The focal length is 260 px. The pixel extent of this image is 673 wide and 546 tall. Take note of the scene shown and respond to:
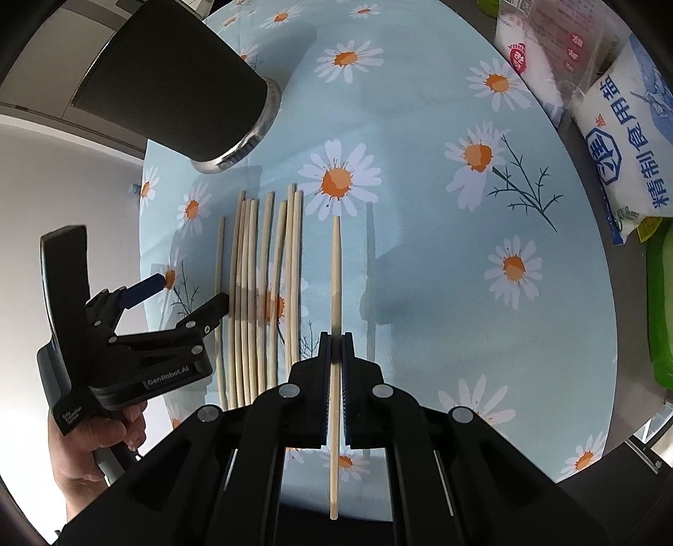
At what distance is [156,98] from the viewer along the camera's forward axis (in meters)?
0.11

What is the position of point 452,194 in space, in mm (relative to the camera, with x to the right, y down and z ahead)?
(74, -53, 143)

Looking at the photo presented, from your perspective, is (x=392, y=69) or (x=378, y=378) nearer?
(x=378, y=378)

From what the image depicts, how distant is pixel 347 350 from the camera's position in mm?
108

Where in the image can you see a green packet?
(663, 307)

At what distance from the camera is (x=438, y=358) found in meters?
0.14

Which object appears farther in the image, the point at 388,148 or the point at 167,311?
the point at 167,311

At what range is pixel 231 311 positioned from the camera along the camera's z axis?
19.6 cm

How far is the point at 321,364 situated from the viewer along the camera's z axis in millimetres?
97

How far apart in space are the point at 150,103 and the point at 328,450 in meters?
0.28

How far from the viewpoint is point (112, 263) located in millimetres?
986

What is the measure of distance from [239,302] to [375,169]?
141 millimetres

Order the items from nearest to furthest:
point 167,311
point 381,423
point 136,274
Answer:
1. point 381,423
2. point 167,311
3. point 136,274

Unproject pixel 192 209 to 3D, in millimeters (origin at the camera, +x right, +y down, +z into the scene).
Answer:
(-140, -69, 223)

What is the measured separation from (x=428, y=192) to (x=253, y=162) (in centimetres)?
14.6

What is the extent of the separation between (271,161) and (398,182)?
10.6cm

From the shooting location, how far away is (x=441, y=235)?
145mm

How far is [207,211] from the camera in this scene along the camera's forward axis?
21.5 cm
